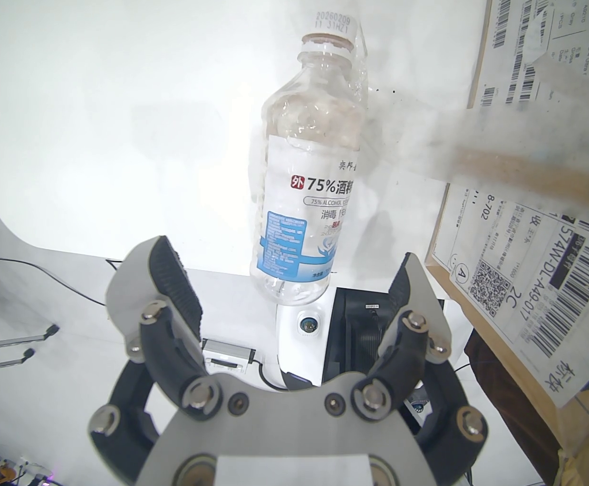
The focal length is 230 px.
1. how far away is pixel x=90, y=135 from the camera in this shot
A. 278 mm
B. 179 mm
B. 179 mm
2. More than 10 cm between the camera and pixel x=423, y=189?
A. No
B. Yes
B. Yes
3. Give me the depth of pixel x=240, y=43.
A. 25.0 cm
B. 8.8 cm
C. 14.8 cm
C. 14.8 cm
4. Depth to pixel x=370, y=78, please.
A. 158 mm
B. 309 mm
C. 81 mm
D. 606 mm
A. 158 mm
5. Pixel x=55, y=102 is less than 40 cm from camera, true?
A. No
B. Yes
B. Yes
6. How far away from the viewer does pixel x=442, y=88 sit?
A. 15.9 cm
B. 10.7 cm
A. 15.9 cm
